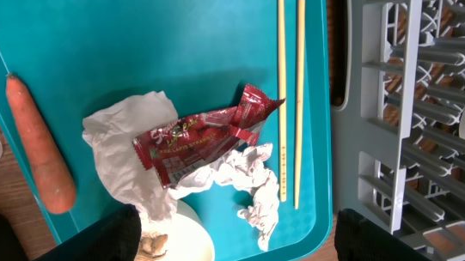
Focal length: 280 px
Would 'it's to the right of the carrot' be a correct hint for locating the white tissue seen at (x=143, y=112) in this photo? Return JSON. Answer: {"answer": "yes"}
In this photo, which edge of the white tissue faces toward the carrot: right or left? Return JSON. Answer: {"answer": "left"}
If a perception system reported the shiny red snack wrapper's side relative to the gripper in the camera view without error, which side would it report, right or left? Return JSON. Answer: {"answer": "left"}
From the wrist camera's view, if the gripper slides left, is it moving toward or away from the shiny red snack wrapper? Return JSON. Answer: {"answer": "toward"}
